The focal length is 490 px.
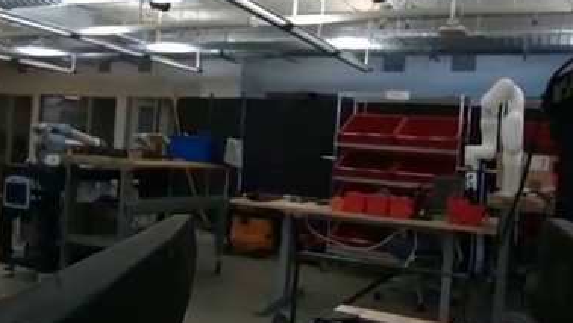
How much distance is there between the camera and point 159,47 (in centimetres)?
568.5

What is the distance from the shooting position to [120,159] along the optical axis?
3.812 meters

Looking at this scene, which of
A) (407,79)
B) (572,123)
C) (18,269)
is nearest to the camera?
(572,123)

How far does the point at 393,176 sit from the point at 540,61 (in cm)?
211.7

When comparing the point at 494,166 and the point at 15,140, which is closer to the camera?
the point at 494,166

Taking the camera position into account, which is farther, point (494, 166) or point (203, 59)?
point (203, 59)

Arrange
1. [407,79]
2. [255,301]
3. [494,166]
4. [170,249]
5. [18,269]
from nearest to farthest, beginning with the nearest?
[170,249], [494,166], [255,301], [18,269], [407,79]

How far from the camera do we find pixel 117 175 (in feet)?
13.062

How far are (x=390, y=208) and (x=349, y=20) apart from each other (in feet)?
8.265

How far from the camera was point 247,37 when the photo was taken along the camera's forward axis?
17.913 feet

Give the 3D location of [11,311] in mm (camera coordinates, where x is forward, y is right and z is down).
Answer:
(65, -35, 19)

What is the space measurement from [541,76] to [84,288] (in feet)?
17.962

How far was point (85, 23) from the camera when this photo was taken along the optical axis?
18.325 ft

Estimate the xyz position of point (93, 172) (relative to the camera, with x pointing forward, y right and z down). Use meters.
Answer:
(3.968, -1.489, 0.081)

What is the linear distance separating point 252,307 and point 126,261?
3.600 meters

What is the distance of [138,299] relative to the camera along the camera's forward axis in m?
0.080

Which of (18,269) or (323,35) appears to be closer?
(18,269)

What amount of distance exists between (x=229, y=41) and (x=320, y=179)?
211.0 cm

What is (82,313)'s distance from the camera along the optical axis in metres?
0.067

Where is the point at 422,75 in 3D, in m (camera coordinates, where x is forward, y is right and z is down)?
(5.159, 1.463, -0.931)

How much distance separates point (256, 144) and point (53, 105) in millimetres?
2559

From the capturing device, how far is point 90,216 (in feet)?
13.031

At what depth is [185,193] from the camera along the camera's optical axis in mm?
4448
